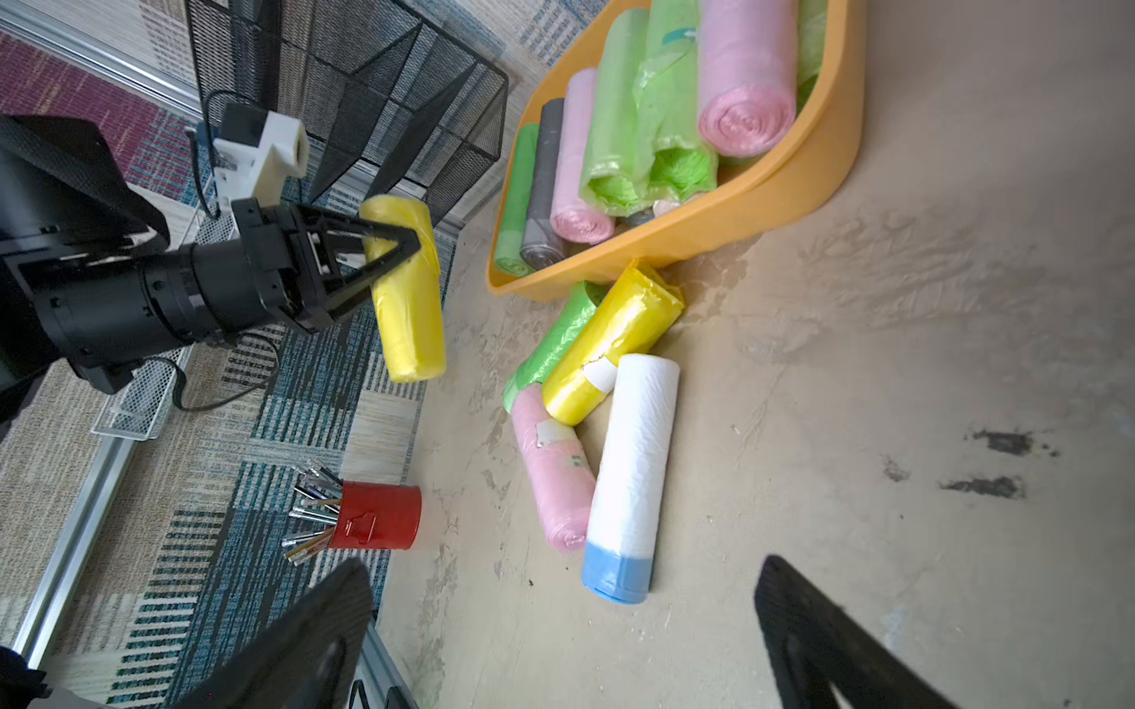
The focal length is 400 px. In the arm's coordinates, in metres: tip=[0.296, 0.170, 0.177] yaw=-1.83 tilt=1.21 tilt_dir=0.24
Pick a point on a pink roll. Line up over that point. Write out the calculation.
Pink roll: at (746, 35)
Going straight down, the gripper lands at: (848, 584)
Offset right in the picture ≈ 0.058 m (measured parallel to the ground, though from here the point appears left of the landing spot)
Offset up in the picture ≈ 0.220 m
Picture right, in the arm's axes = (cos(yaw), sin(yaw)) = (cos(-1.83), sin(-1.83)) = (-0.256, -0.967)
Picture up, in the arm's axes = (-sin(yaw), cos(yaw)) = (0.967, -0.256)
Move = offset right × picture right + offset up × picture up = 0.058 × (-0.256, -0.967) + 0.220 × (0.967, -0.256) = (0.198, -0.112) m
Goal = tip + move = (0.296, 0.170) + (0.198, -0.112) = (0.494, 0.058) m
Length of the move = √(0.198² + (-0.112)²) = 0.227 m
Lined up before the move (within 0.02 m)? 0.227 ≥ 0.02, so no
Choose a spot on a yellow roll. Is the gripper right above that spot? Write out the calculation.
Yellow roll: at (408, 293)
Going straight down, the gripper lands at: (848, 584)
Offset right in the picture ≈ -0.182 m
Offset up in the picture ≈ 0.179 m
Picture right, in the arm's axes = (cos(yaw), sin(yaw)) = (cos(-1.83), sin(-1.83)) = (-0.256, -0.967)
Picture up, in the arm's axes = (-sin(yaw), cos(yaw)) = (0.967, -0.256)
Move = offset right × picture right + offset up × picture up = -0.182 × (-0.256, -0.967) + 0.179 × (0.967, -0.256) = (0.220, 0.130) m
Goal = tip + move = (0.296, 0.170) + (0.220, 0.130) = (0.516, 0.300) m
Length of the move = √(0.220² + 0.130²) = 0.256 m
Lined up (within 0.02 m)? 0.256 ≥ 0.02, so no
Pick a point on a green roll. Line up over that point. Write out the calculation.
Green roll: at (585, 296)
Going straight down, the gripper lands at: (848, 584)
Offset right in the picture ≈ -0.126 m
Offset up in the picture ≈ 0.203 m
Picture right, in the arm's axes = (cos(yaw), sin(yaw)) = (cos(-1.83), sin(-1.83)) = (-0.256, -0.967)
Picture up, in the arm's axes = (-sin(yaw), cos(yaw)) = (0.967, -0.256)
Move = offset right × picture right + offset up × picture up = -0.126 × (-0.256, -0.967) + 0.203 × (0.967, -0.256) = (0.229, 0.070) m
Goal = tip + move = (0.296, 0.170) + (0.229, 0.070) = (0.525, 0.240) m
Length of the move = √(0.229² + 0.070²) = 0.239 m
Lined up before the move (within 0.02 m)? 0.239 ≥ 0.02, so no
